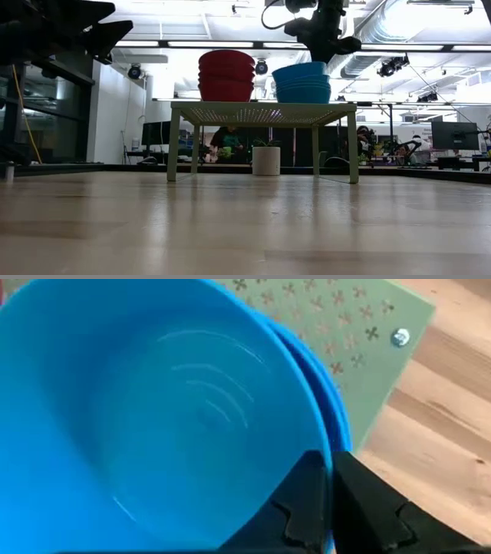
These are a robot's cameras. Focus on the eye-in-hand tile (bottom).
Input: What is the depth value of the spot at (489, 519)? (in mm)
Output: Approximately 329 mm.
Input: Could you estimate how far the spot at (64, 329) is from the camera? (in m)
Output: The spot at (64, 329) sits about 0.138 m away.
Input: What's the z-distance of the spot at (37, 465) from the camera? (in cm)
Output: Roughly 15.2 cm.
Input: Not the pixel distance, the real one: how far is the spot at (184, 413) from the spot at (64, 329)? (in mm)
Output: 50 mm or so.
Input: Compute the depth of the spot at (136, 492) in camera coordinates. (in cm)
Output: I'd estimate 16.5 cm.
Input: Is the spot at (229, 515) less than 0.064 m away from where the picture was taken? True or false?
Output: False
